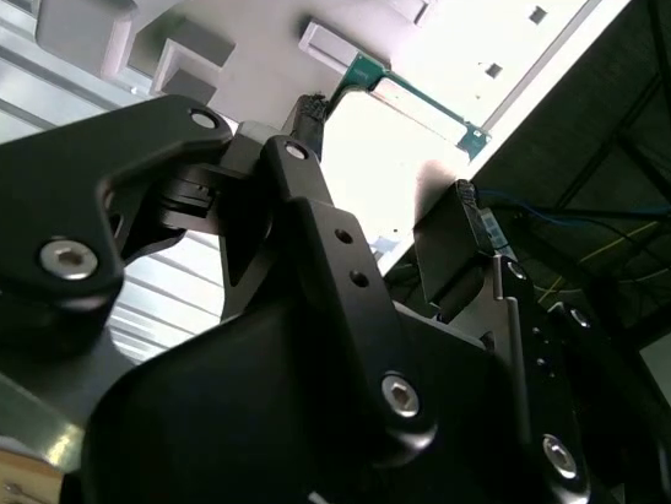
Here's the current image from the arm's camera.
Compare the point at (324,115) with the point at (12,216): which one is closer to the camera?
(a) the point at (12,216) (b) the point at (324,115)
(a)
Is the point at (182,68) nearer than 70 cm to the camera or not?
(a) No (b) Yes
(b)
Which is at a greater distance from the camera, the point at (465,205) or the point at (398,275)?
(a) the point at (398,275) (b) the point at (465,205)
(a)
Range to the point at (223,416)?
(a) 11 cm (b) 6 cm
(b)
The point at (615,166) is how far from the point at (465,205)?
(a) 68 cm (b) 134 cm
(b)
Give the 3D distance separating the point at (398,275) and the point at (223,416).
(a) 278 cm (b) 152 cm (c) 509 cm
(b)
